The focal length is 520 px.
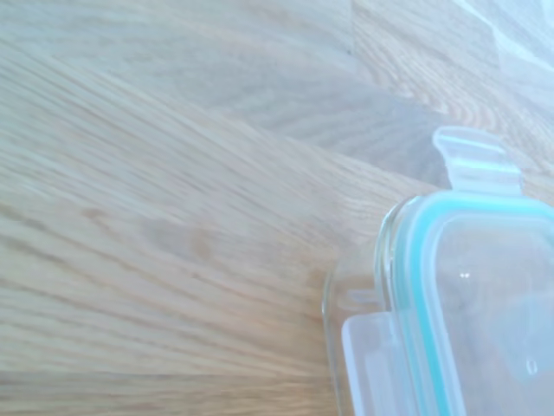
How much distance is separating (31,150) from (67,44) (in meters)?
0.043

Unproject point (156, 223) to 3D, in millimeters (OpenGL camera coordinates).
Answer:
(-45, -4, -180)

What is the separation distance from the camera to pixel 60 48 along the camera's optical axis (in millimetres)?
179

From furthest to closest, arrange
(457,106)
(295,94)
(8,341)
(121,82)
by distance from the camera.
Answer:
(457,106), (295,94), (121,82), (8,341)

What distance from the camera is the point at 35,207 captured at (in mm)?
158

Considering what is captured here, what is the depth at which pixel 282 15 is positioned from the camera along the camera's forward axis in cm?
25.6

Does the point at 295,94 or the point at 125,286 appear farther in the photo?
the point at 295,94

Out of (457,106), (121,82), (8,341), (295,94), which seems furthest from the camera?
(457,106)

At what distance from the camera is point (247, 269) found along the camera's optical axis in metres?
0.198

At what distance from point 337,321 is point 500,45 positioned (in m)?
0.295

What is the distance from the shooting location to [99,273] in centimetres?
16.3

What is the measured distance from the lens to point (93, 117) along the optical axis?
0.178 meters

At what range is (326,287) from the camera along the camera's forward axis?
0.718 feet

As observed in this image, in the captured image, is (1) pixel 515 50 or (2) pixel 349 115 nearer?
(2) pixel 349 115

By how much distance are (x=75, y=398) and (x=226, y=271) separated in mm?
65

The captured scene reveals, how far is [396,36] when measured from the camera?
0.315 m

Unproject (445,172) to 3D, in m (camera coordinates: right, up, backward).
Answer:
(0.093, 0.022, -0.302)

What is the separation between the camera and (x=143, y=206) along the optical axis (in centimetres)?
17.9

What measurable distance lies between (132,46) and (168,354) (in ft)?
0.373

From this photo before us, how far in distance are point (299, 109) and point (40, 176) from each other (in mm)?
121

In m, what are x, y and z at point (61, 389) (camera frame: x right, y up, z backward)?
(-0.063, -0.050, -0.147)

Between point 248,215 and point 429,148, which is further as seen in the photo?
point 429,148

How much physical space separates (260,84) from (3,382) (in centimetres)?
15.2
